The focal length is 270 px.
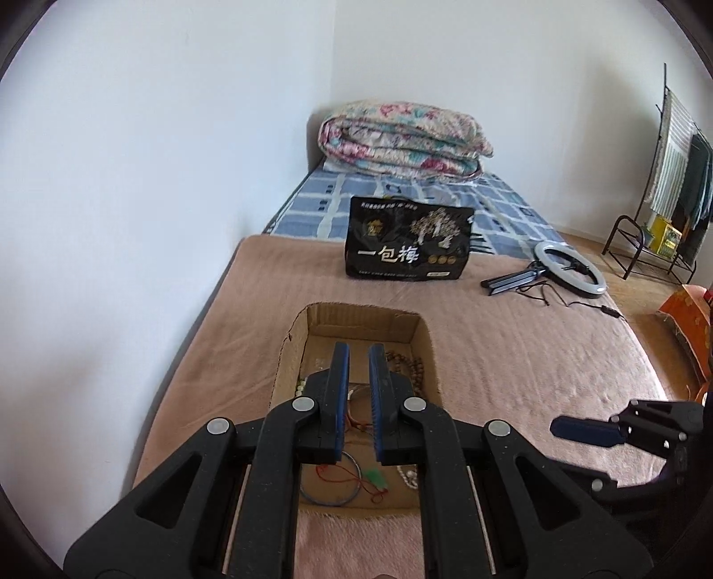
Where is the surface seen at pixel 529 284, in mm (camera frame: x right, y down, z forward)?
(393, 7, 544)

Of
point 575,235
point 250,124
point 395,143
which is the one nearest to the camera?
point 250,124

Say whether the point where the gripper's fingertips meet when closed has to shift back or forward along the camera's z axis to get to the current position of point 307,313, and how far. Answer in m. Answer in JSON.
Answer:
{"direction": "forward", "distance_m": 0.240}

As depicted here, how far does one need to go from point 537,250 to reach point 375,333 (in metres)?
0.555

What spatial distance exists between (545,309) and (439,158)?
81.0 centimetres

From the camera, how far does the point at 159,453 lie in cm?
21.7

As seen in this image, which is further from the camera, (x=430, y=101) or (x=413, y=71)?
(x=430, y=101)

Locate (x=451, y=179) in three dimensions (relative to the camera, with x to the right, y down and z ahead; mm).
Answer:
(407, -445, 1094)

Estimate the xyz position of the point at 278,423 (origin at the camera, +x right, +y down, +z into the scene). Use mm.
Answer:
(-23, 41, 69)

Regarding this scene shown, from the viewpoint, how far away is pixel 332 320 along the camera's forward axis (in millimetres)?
382

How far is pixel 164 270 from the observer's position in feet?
1.046

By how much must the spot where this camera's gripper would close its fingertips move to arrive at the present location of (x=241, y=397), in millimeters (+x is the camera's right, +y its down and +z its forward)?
(-147, 113, 173)

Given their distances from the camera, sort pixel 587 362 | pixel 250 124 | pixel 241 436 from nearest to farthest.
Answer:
1. pixel 241 436
2. pixel 587 362
3. pixel 250 124

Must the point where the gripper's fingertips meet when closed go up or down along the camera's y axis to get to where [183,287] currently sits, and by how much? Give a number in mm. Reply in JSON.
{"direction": "up", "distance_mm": 26}

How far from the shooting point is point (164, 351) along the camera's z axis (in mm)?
318

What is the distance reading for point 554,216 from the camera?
1.583 metres

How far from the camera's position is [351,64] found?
115.2 cm

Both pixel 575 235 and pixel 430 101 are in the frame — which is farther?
pixel 575 235

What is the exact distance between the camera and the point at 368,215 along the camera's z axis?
1.505 ft

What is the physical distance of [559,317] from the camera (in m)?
0.459

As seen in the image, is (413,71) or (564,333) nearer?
(564,333)

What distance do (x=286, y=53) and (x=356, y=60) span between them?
800 mm

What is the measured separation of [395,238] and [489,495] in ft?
1.487

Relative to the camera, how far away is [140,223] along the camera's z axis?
0.843 feet

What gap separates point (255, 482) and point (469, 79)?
1.740 meters

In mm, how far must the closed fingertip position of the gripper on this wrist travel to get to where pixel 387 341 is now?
275

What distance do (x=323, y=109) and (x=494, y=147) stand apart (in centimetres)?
101.7
